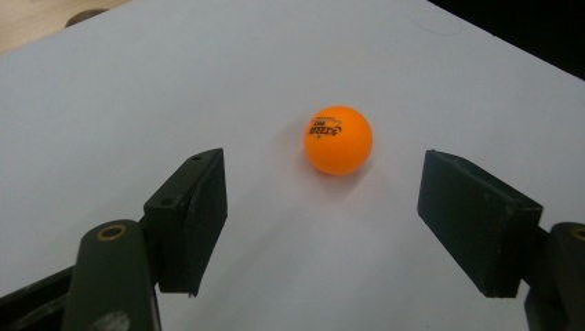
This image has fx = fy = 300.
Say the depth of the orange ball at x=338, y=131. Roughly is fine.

Maybe 0.16 meters.

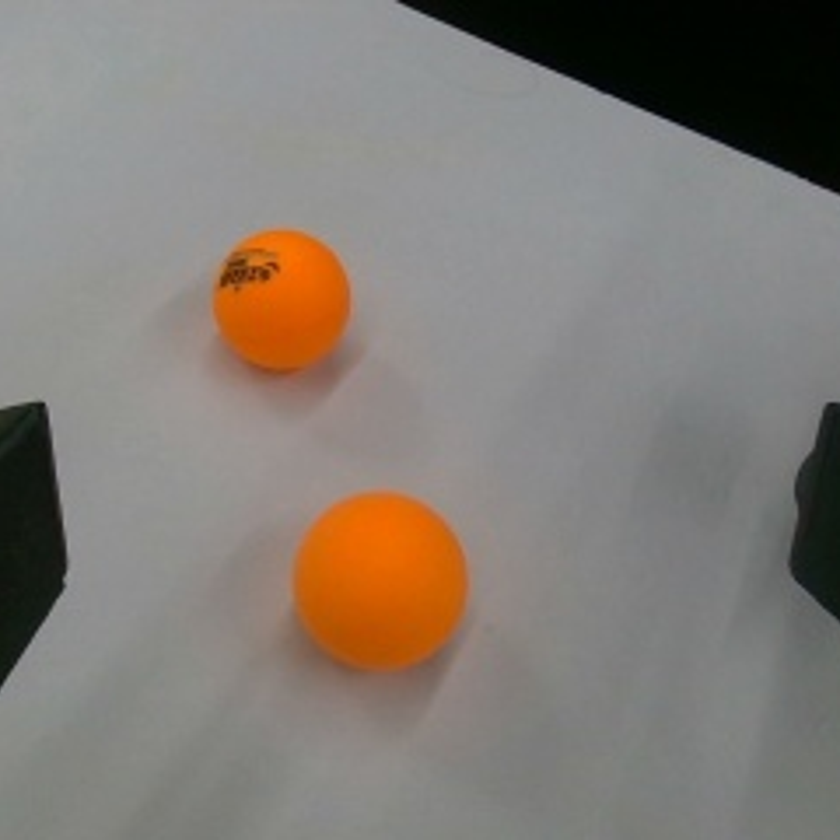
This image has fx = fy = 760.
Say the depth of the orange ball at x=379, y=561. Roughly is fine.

Maybe 0.16 meters.

